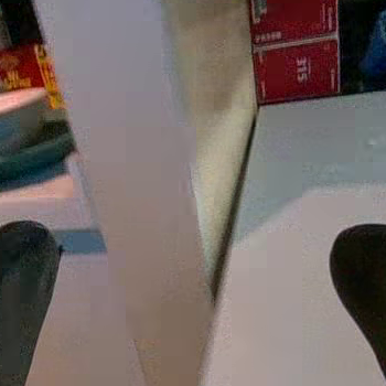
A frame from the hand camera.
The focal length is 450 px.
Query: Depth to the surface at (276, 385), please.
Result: The camera is 25.0 cm from the surface at (276, 385).
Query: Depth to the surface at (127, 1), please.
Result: The camera is 29.2 cm from the surface at (127, 1).
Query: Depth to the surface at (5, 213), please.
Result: The camera is 40.7 cm from the surface at (5, 213).
